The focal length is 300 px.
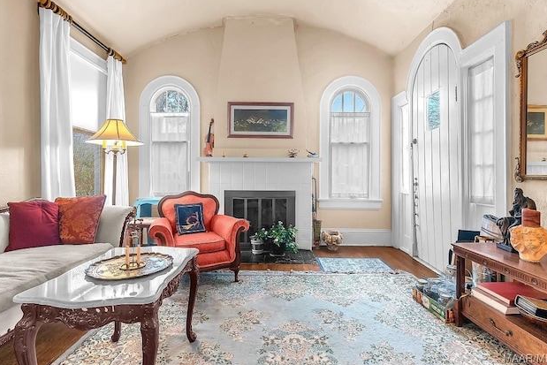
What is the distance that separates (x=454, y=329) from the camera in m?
2.17

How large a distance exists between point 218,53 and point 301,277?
3.68 metres

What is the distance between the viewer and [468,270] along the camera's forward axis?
8.74ft

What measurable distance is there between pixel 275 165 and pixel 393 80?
239cm

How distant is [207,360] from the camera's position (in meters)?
1.82

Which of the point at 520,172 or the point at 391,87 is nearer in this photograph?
the point at 520,172

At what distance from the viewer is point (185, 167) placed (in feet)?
16.0

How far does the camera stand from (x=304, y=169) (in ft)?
14.7

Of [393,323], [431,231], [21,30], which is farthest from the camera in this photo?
[431,231]

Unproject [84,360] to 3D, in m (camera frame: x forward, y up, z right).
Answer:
(1.82, -1.06, -1.13)

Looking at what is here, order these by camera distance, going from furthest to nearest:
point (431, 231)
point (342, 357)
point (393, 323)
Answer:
point (431, 231), point (393, 323), point (342, 357)

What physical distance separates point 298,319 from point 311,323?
11 centimetres

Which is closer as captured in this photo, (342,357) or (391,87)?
(342,357)

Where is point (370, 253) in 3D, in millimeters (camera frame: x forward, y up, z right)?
(4374, -1033, 1421)

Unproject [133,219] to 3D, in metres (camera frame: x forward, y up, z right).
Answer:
(3.09, -0.38, -1.43)

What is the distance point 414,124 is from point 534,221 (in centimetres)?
240

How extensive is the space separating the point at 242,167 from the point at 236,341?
2.76 metres

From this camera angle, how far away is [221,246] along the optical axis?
10.2ft

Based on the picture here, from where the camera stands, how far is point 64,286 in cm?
146

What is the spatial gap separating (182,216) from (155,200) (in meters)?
1.32

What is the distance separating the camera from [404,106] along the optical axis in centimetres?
446

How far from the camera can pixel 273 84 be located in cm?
455
